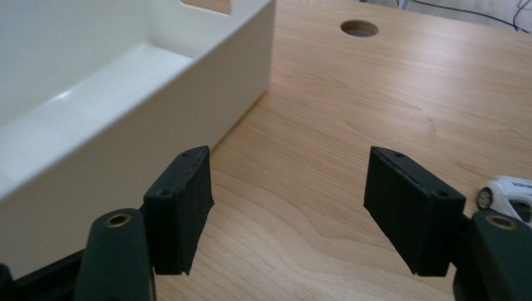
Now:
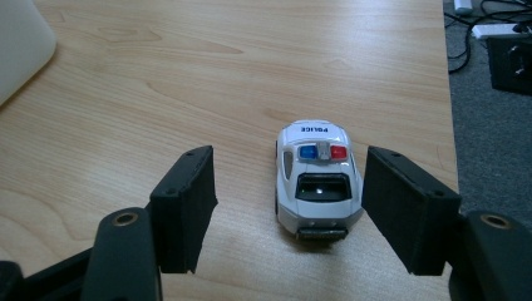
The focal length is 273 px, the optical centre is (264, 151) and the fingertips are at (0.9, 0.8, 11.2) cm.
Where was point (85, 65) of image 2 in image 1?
[291, 99]
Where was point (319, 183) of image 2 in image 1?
out of view
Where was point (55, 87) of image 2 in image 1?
[272, 112]
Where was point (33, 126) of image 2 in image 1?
[263, 140]
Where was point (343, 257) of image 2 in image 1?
out of view
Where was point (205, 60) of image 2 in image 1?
[389, 111]
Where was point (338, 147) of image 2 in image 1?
out of view
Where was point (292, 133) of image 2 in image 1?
[507, 186]
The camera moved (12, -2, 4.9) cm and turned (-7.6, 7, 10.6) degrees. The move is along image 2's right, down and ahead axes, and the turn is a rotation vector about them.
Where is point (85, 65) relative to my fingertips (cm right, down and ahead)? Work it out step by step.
In image 1: (291, 99)
Lens distortion: small
Corrected for the turn = (291, 99) rotated by (7.6, -7, -10.6) degrees = (244, 59)
Shift in x = 244 - 85 = 159 px
Pixels from centre = 244 - 264 = -20 px
Depth = (focal length × move right - pixels from centre × move ahead) / shift = (273 × 12 - (-20) × 4.9) / 159 = (3276 - (-98)) / 159 = 3374 / 159 = 21.2 cm
Right of the camera = (x - centre x) × depth / focal length = (85 - 264) × 21.2 / 273 = -13.9 cm
Down from the camera = (y - centre y) × depth / focal length = (65 - 151) × 21.2 / 273 = -6.7 cm
From the fingertips = (right, down, depth) - fingertips = (-13.9, -6.7, 21.2) - (0.9, 0.8, 11.2) = (-14.8, -7.5, 10.0) cm
If I closed now, would that point be between the fingertips? no
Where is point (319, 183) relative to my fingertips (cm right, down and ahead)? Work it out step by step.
In image 1: out of view, so can't triangulate
Estimated depth ≈ 12.1 cm
Right of the camera = (x - centre x) × depth / focal length = (319 - 264) × 12.1 / 273 = 2.4 cm
Down from the camera = (y - centre y) × depth / focal length = (183 - 151) × 12.1 / 273 = 1.4 cm
From the fingertips = (right, down, depth) - fingertips = (2.4, 1.4, 12.1) - (0.9, 0.8, 11.2) = (1.5, 0.6, 0.9) cm
If I closed now, would that point be between the fingertips? maybe
